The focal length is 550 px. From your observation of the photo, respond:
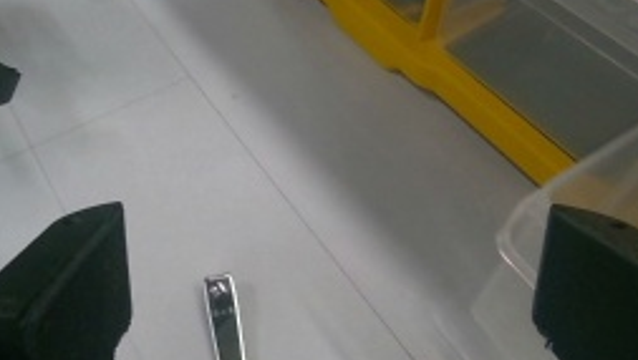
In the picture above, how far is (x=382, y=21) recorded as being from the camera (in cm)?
29.9

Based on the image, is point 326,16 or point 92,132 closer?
point 92,132

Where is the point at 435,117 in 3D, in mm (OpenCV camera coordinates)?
(61, -33, 296)

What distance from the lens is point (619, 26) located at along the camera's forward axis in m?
0.19

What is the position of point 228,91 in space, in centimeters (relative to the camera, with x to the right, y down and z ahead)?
(-5.0, -4.8, 30.0)

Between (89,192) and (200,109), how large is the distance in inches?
2.87

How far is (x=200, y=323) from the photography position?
22.5cm

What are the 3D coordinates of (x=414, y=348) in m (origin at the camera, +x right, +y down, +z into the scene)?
(0.039, 0.069, 0.224)

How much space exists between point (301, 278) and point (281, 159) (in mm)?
66

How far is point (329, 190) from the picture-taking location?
0.875ft

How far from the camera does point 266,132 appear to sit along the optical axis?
11.24 inches

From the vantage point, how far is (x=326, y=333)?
226mm

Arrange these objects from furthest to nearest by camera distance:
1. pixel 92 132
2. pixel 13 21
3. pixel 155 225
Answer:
1. pixel 13 21
2. pixel 92 132
3. pixel 155 225

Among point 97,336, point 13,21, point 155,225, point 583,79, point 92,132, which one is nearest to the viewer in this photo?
point 97,336

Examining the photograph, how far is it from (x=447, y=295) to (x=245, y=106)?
142mm

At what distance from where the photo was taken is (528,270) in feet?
0.47

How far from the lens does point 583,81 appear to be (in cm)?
22.9

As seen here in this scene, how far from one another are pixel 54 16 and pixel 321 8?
0.536 feet

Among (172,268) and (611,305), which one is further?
(172,268)

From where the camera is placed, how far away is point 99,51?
31.3 centimetres

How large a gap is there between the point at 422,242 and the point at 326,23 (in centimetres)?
15.4

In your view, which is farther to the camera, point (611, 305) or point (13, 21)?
point (13, 21)
